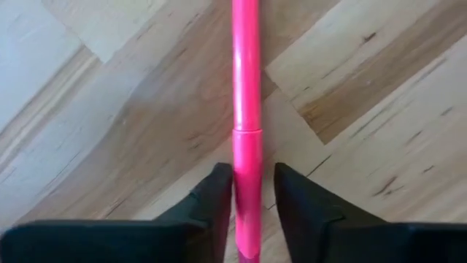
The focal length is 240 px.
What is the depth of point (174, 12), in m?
0.091
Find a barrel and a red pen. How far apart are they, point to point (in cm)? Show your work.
Barrel: at (246, 168), depth ~ 9.5 cm
Red pen: at (246, 88), depth ~ 8.9 cm
Difference across the image ~ 3.1 cm
Depth difference = 9.5 - 8.9 = 0.6 cm
Straight-line distance = sqrt(difference across the image**2 + depth difference**2) = sqrt(3.1**2 + 0.6**2) = 3.2 cm
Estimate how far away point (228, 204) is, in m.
0.087
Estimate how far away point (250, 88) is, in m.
0.090
